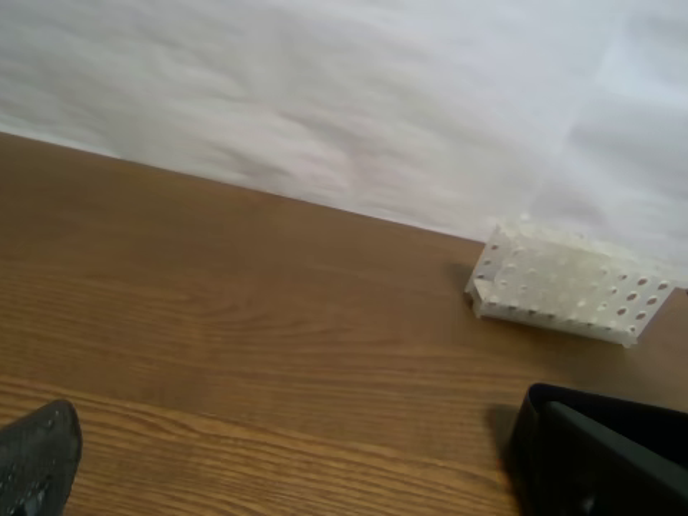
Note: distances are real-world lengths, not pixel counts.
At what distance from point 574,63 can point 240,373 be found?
0.514 m

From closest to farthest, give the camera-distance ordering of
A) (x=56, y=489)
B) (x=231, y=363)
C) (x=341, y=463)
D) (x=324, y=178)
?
(x=56, y=489) < (x=341, y=463) < (x=231, y=363) < (x=324, y=178)

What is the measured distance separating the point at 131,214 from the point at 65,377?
0.794 feet

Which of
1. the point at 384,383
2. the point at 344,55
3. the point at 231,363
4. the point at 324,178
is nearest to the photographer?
the point at 231,363

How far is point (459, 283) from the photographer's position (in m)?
0.555

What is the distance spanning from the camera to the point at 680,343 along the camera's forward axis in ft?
1.847

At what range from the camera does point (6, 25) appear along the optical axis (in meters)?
0.520

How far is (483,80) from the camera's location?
566 mm

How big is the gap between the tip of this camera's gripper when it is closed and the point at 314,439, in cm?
23.1

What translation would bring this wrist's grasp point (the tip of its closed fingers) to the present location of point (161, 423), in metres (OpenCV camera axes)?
(-0.108, 0.070, 0.191)

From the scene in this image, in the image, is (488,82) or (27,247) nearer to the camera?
(27,247)

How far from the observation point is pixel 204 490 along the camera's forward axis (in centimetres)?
25.7

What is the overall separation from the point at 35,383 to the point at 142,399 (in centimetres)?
6.9

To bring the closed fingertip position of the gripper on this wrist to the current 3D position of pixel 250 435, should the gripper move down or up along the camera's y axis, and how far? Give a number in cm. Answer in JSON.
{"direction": "down", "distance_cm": 8.0}

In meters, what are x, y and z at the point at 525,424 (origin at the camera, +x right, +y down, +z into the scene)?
(0.129, 0.120, 0.343)

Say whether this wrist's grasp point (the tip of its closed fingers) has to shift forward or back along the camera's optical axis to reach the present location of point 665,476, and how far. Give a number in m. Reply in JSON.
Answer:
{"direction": "back", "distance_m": 0.022}

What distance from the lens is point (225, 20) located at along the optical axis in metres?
0.522

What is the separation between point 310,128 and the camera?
1.931 ft

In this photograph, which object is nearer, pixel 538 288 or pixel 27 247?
pixel 27 247

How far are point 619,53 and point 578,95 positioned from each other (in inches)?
2.26

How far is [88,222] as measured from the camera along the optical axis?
457mm

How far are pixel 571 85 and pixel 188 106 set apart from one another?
464 millimetres

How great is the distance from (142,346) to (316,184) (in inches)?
13.94

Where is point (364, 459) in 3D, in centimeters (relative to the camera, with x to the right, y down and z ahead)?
(1.3, 13.3, 30.7)

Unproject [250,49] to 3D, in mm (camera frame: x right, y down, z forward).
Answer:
(-111, -245, 538)

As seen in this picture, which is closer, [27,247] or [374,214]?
[27,247]

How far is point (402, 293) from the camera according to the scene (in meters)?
0.502
